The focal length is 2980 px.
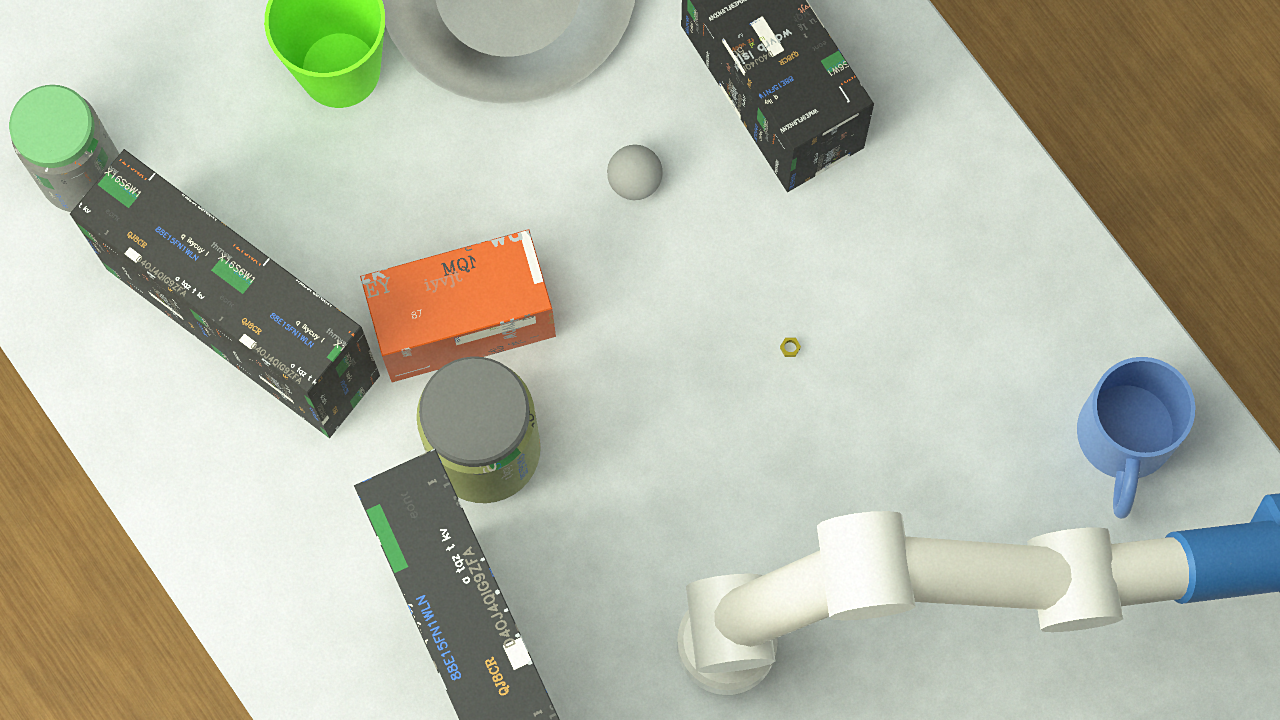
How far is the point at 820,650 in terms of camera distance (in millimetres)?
2068

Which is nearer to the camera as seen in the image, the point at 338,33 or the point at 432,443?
the point at 432,443

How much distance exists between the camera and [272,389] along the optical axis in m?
2.08

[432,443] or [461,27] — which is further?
[461,27]

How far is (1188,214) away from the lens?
9.887 ft

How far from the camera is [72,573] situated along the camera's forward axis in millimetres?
2930

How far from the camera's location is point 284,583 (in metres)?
2.08

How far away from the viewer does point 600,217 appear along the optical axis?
214.3 cm

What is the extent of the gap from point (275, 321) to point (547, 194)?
261mm

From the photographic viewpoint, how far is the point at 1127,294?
2.13 metres

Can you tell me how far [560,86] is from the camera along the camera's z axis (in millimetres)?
2147

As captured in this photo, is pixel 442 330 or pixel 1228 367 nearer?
pixel 442 330

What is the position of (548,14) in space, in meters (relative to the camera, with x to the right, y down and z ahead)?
(-0.067, -0.253, 2.176)

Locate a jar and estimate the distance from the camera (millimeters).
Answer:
(60, 143), 2033 millimeters

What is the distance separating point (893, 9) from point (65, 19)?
0.61 m

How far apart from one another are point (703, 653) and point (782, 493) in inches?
7.35

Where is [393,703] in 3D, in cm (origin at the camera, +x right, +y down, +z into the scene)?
(-17.1, 23.8, 206.1)

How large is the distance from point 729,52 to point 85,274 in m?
0.49

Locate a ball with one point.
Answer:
(634, 172)
